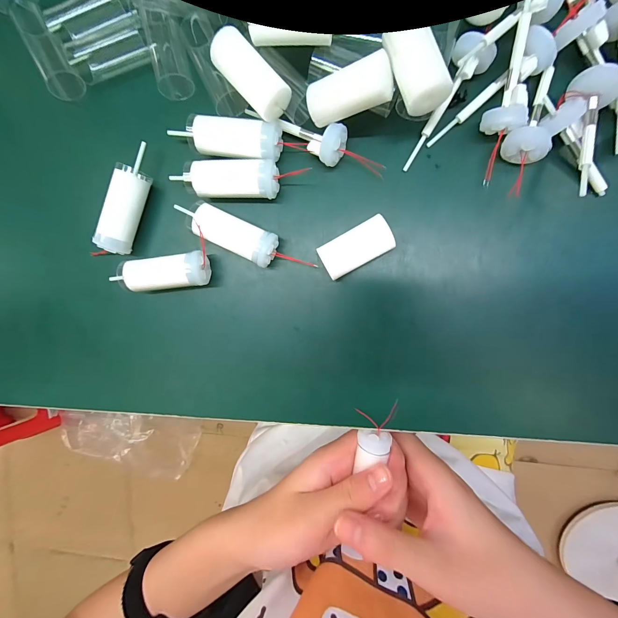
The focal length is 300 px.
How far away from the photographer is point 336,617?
0.183 m

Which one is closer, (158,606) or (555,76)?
(555,76)

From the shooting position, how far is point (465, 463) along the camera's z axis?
0.321 meters

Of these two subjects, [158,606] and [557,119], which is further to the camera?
[158,606]

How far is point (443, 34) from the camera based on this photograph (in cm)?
15.5

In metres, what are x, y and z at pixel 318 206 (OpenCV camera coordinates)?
(0.006, -0.062, 0.185)

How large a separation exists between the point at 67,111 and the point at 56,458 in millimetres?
1387

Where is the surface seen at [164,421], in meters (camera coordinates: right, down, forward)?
(-0.459, 0.359, 0.965)

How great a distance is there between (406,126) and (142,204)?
168 mm

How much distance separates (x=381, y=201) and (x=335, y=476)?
6.78 inches

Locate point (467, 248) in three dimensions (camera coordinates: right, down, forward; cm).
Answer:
(9.2, -3.5, 17.5)

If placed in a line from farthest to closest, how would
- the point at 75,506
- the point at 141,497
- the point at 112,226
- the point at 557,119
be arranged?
the point at 75,506 > the point at 141,497 > the point at 112,226 > the point at 557,119

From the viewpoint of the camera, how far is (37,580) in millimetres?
1228

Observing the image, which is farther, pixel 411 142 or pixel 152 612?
pixel 152 612

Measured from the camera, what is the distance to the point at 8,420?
40.33 inches

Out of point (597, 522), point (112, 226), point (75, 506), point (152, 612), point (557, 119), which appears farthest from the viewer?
point (75, 506)

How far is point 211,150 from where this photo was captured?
0.185 m

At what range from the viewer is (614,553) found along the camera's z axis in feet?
2.736

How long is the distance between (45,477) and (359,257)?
5.063 ft

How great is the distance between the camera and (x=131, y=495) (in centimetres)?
105.2

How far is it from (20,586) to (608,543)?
207.7 cm

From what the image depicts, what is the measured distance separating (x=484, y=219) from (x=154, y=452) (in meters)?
1.128

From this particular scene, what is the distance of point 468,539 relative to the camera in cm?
16.7
